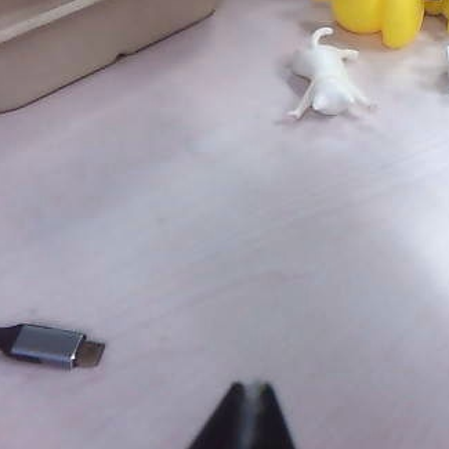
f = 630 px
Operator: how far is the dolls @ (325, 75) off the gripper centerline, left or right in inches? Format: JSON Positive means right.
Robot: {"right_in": 0.5}
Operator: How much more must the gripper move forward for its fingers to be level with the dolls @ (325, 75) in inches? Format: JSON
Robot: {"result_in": 8.9}
